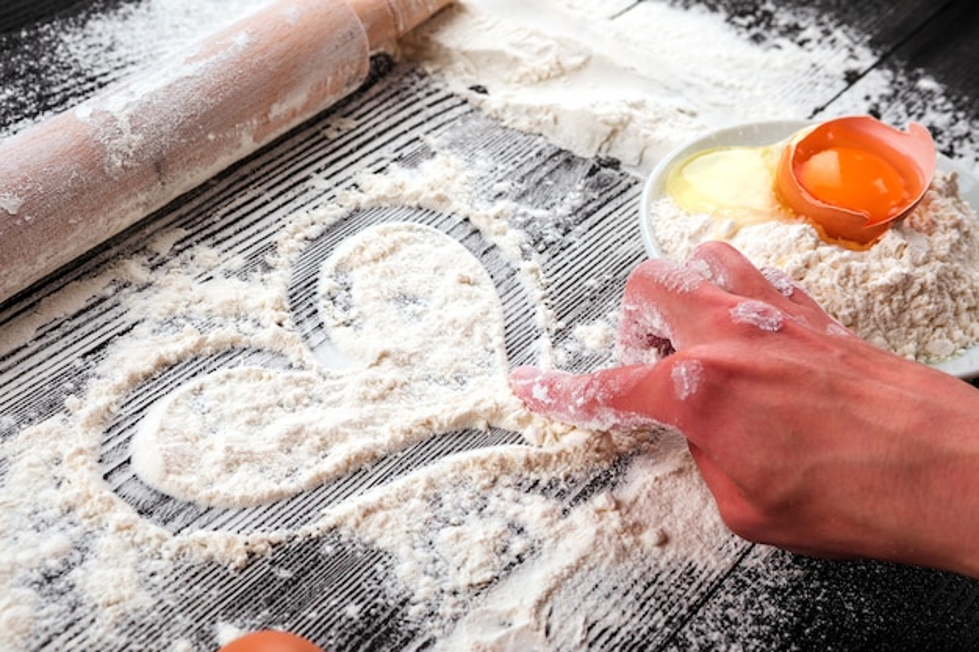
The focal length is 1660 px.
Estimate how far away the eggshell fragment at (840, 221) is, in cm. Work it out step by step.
Edges: (775, 177), (933, 177)
Actual span: about 5.1 cm
Span in the image = 933 - 775 = 158 px
Depth = focal length * actual span / span in the image = 1660 * 5.1 / 158 = 53.6 cm
